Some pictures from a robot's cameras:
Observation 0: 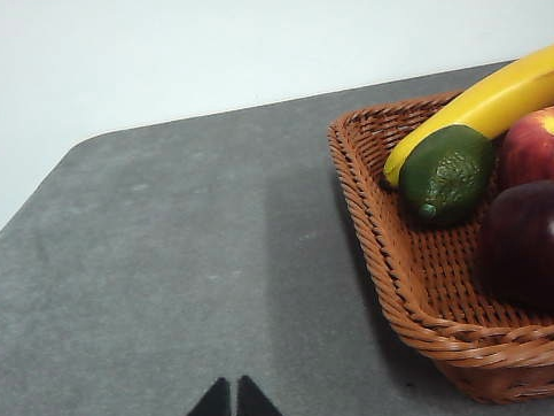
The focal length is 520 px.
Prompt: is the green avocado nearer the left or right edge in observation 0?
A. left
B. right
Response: B.

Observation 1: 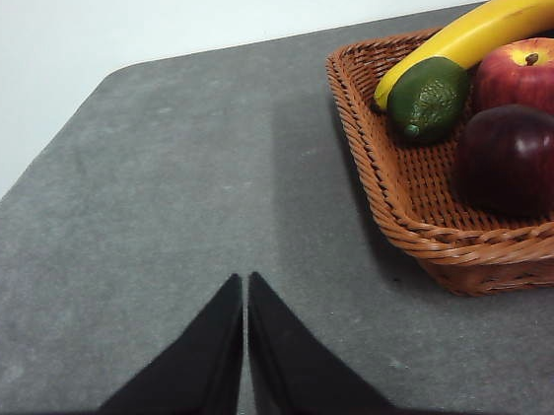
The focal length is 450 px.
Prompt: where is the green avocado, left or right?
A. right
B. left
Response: A.

